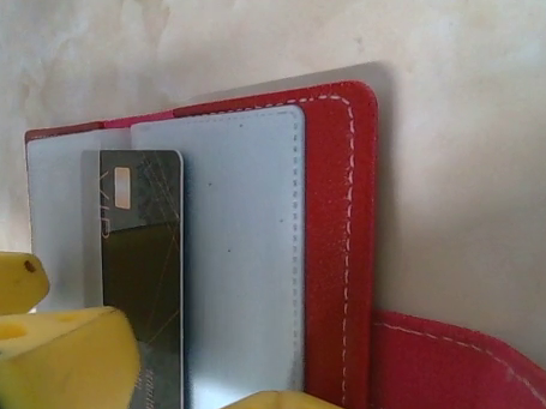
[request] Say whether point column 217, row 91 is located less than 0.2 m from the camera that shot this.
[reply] Yes.
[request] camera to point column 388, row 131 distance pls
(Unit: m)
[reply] 0.085 m.
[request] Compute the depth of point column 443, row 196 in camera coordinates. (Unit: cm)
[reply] 7.8 cm.
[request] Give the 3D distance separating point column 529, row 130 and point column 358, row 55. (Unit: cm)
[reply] 3.4 cm.
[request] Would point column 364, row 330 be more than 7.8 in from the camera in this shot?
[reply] No.
